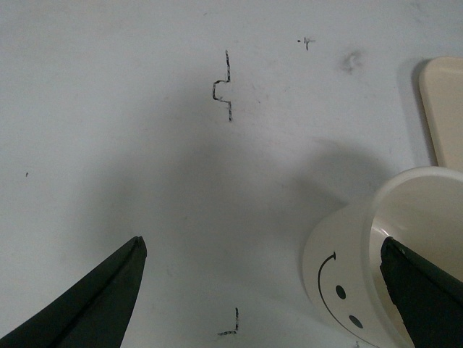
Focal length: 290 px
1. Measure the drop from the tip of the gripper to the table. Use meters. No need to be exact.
0.10 metres
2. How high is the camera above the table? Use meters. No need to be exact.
0.20 metres
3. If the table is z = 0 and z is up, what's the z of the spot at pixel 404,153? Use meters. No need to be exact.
0.00 metres
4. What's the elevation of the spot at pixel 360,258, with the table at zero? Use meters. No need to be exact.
0.09 metres
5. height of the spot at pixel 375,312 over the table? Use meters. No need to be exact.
0.09 metres
